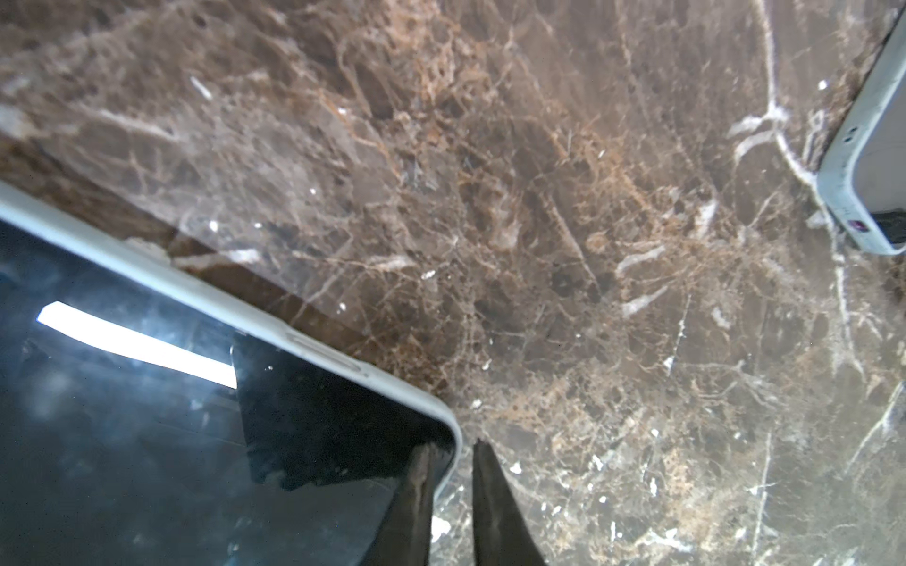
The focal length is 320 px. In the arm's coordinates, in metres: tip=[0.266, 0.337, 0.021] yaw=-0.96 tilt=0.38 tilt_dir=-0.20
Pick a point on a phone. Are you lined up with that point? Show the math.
Phone: pixel (199, 439)
Where the gripper would land: (445, 450)
Error right in the picture ~ -0.061 m
Error up in the picture ~ 0.019 m
Picture right, in the arm's axes = (cos(yaw), sin(yaw)) = (cos(-0.96), sin(-0.96)) = (0.574, -0.819)
Picture up, in the arm's axes = (-sin(yaw), cos(yaw)) = (0.819, 0.574)
Move = error right * picture right + error up * picture up = -0.061 * (0.574, -0.819) + 0.019 * (0.819, 0.574) = (-0.019, 0.061) m
Target = tip + move = (0.266, 0.337) + (-0.019, 0.061) = (0.247, 0.398) m
Length of the move = sqrt((-0.019)**2 + 0.061**2) = 0.064 m
Lined up (within 0.02 m)? 0.064 >= 0.02, so no
